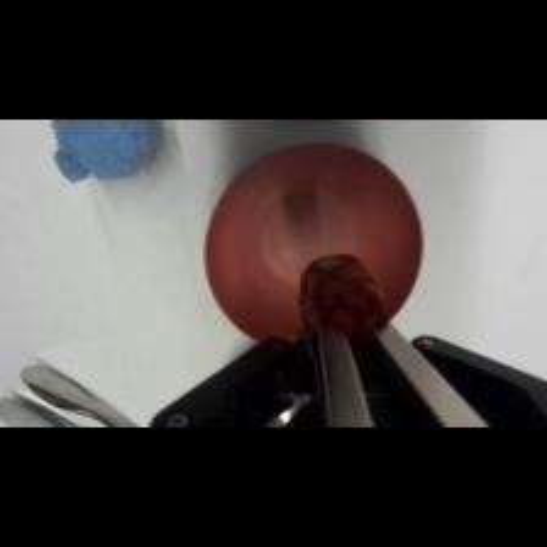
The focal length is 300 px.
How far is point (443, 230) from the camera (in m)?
0.289
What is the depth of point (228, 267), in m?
0.262
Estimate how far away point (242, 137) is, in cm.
25.8
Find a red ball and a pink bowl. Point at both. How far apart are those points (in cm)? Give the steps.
Red ball: pixel (343, 294), depth ≈ 12.0 cm
Pink bowl: pixel (262, 245), depth ≈ 28.6 cm
Gap in the image plane ≈ 5.5 cm
Depth gap = 28.6 − 12.0 = 16.6 cm
Straight-line distance = √(gap in the image plane² + depth gap²) = √(5.5² + 16.6²) = 17.5 cm
